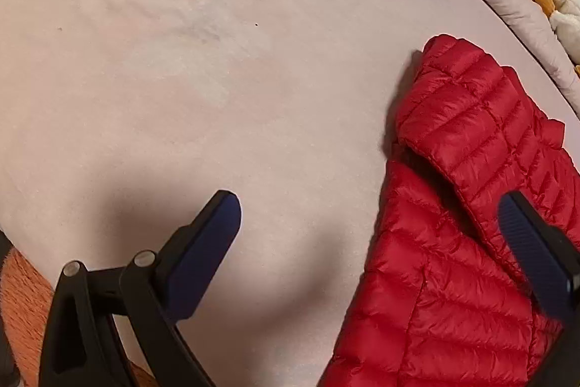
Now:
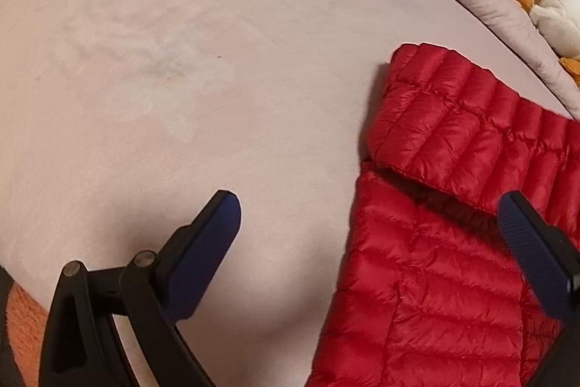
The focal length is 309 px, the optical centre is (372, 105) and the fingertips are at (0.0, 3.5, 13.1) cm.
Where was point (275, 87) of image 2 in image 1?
[310, 60]
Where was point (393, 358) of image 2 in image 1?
[414, 343]
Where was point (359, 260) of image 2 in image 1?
[389, 241]
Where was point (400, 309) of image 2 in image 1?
[424, 294]
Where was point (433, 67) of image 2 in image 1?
[467, 62]
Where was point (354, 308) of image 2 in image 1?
[381, 290]
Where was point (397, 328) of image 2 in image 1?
[420, 313]
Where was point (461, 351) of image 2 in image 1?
[477, 340]
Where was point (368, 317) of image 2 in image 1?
[393, 300]
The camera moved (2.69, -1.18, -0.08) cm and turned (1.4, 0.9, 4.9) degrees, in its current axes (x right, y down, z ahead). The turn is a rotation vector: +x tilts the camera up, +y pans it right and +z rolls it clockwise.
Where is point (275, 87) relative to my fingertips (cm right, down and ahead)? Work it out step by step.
In image 1: (310, 60)
Lens distortion: too large to triangulate
Depth ≈ 28.0 cm
Right of the camera ≈ -9.2 cm
Down from the camera ≈ -1.7 cm
Offset = (right, down, depth) − fingertips = (-9.2, -1.7, 28.0) − (0.0, 3.5, 13.1) = (-9.2, -5.2, 14.9) cm
Would closing now pinch that exact spot? no
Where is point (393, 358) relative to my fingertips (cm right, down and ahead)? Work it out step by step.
In image 1: (414, 343)
Lens distortion: too large to triangulate
Depth ≈ 17.0 cm
Right of the camera ≈ 1.5 cm
Down from the camera ≈ 18.6 cm
Offset = (right, down, depth) − fingertips = (1.5, 18.6, 17.0) − (0.0, 3.5, 13.1) = (1.5, 15.1, 3.9) cm
Would closing now pinch that exact spot? no
